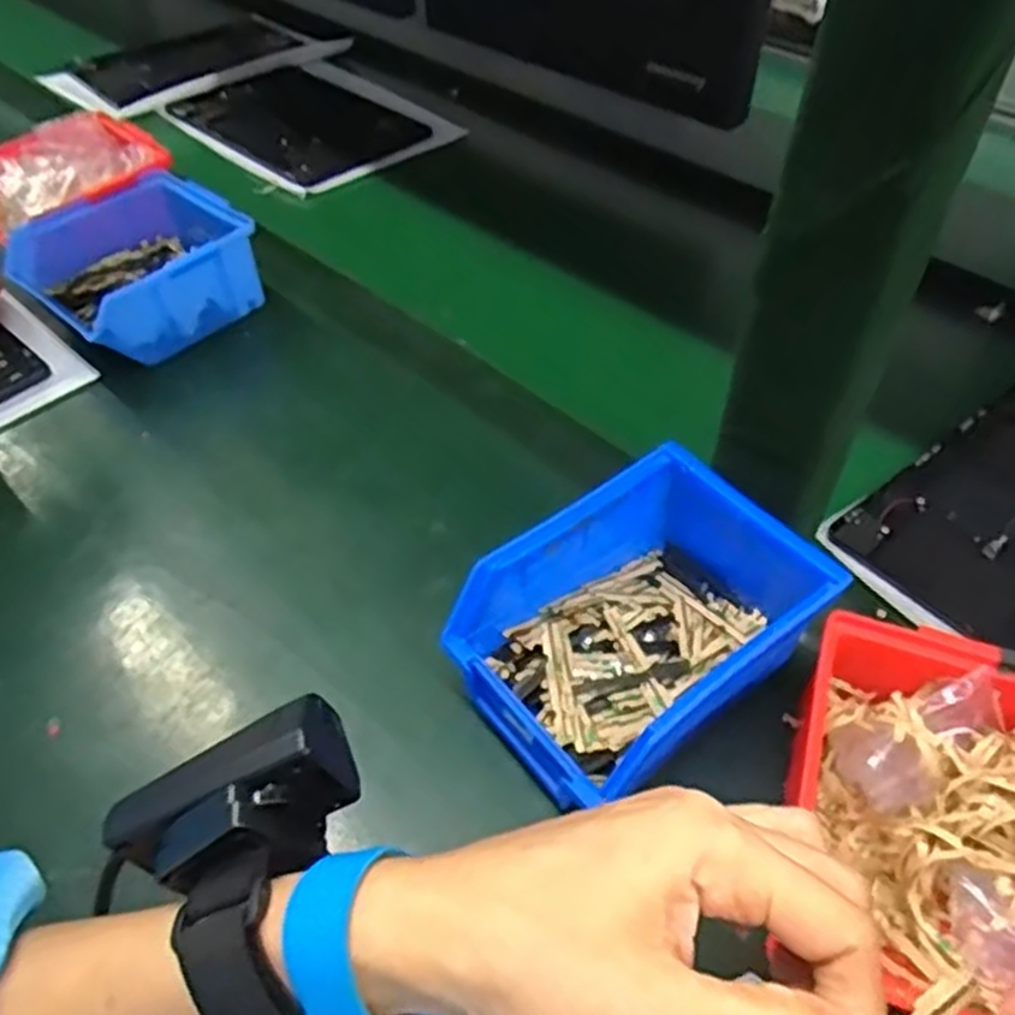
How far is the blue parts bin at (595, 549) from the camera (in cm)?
37.5
